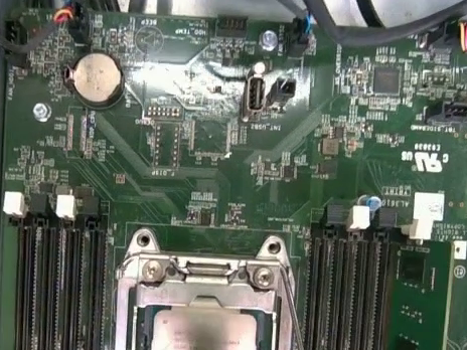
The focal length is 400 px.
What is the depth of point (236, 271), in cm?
16.6
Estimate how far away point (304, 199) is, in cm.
17.1
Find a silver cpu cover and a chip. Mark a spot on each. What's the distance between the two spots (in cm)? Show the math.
Silver cpu cover: at (190, 312), depth ≈ 16.5 cm
Chip: at (386, 76), depth ≈ 16.9 cm
Gap across the image ≈ 13.0 cm
Depth gap = 16.9 − 16.5 = 0.4 cm
Distance = √(gap across the image² + depth gap²) = √(13.0² + 0.4²) = 13.0 cm
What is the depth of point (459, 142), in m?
0.170
